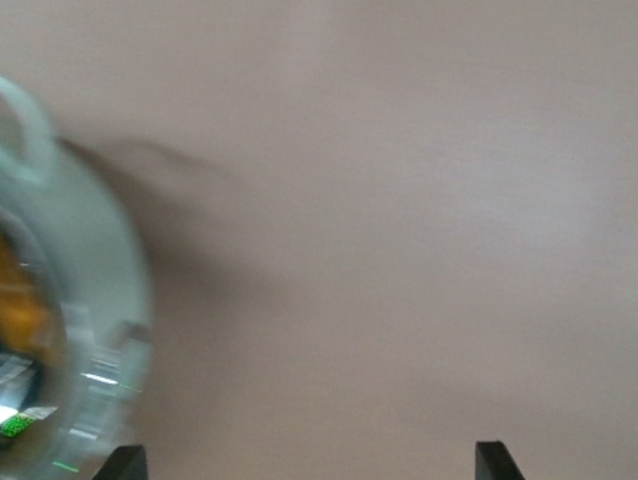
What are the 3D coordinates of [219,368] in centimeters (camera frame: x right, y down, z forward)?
(-7.5, 9.7, 42.6)

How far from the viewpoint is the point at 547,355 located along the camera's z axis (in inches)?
17.23

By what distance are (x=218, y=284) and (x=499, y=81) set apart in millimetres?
255

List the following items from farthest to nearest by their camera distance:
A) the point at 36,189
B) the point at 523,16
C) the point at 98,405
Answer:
the point at 523,16, the point at 98,405, the point at 36,189

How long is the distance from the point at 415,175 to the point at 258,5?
162mm

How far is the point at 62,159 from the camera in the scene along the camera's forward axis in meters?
0.33

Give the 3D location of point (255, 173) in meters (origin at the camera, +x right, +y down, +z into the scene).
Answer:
(-0.045, -0.048, 0.406)

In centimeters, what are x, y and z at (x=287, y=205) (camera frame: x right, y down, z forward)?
(-2.3, -2.5, 41.0)

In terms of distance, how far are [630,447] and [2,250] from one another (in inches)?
19.58

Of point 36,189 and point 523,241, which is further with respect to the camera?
point 523,241

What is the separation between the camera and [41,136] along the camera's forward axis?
0.28 m

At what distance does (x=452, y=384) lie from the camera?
43.8 centimetres

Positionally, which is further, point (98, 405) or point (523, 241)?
point (523, 241)

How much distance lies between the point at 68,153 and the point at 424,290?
274mm

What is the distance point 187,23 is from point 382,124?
151 millimetres

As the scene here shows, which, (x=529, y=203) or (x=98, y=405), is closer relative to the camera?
(x=98, y=405)

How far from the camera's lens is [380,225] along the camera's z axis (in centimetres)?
41.6

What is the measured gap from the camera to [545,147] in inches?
16.23

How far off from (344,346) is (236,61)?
22.3cm

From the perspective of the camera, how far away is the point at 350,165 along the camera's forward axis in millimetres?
408

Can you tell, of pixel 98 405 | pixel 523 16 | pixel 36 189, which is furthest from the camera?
pixel 523 16

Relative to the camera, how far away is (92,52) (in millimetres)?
388

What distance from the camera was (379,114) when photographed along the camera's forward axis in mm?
403
